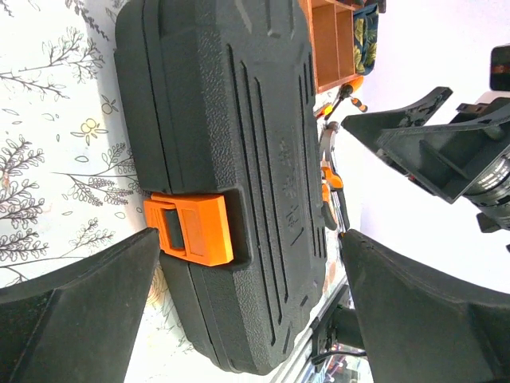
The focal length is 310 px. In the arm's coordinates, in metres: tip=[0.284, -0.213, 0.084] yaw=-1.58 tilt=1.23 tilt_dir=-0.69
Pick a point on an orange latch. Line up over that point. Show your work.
Orange latch: at (205, 243)
Spot straight below the gripper: (222, 231)
Gap right in the image: about -0.004 m
Gap up in the image: about -0.006 m
Image right, in the arm's axes = (cos(yaw), sin(yaw)) = (cos(-1.58), sin(-1.58)) = (-0.009, -1.000)
Image up, in the arm's axes = (-sin(yaw), cos(yaw)) = (1.000, -0.009)
Move = gap right * image right + gap up * image up = -0.004 * (-0.009, -1.000) + (-0.006) * (1.000, -0.009) = (-0.006, 0.004) m
Target = tip + move = (0.284, -0.213) + (-0.006, 0.004) = (0.278, -0.209) m
Distance to move = sqrt((-0.006)^2 + 0.004^2) = 0.007 m
Lined up before moving (within 0.02 m)? 0.007 < 0.02, so yes
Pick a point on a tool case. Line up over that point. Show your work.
Tool case: at (215, 73)
Spot straight below the gripper: (222, 231)
Gap right in the image: about -0.017 m
Gap up in the image: about 0.072 m
Image right, in the arm's axes = (cos(yaw), sin(yaw)) = (cos(-1.58), sin(-1.58)) = (-0.009, -1.000)
Image up, in the arm's axes = (-sin(yaw), cos(yaw)) = (1.000, -0.009)
Move = gap right * image right + gap up * image up = -0.017 * (-0.009, -1.000) + 0.072 * (1.000, -0.009) = (0.072, 0.016) m
Target = tip + move = (0.284, -0.213) + (0.072, 0.016) = (0.356, -0.197) m
Distance to move = sqrt(0.072^2 + 0.016^2) = 0.074 m
Lined up before moving (within 0.02 m)? 0.074 >= 0.02, so no
